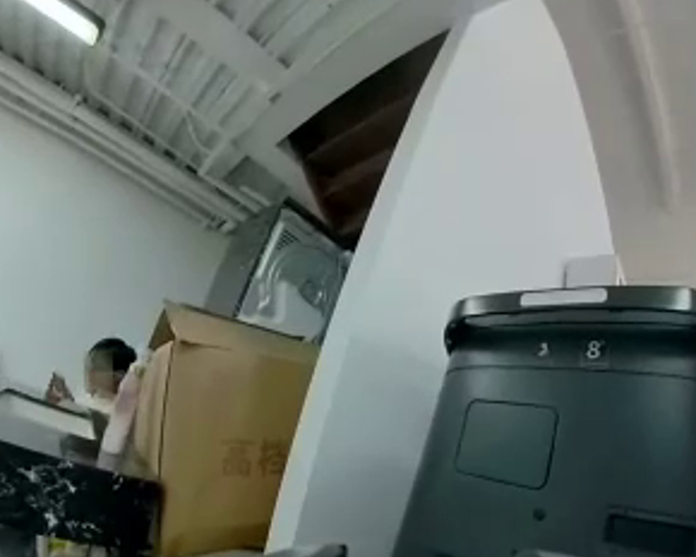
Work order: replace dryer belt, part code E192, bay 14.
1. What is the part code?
E192
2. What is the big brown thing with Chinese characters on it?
It is a cardboard box.
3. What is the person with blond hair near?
The hair is dark, not blond; they're near a table.
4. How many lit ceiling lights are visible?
There is one lit ceiling light.
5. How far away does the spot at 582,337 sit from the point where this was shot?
Around 0.46 m
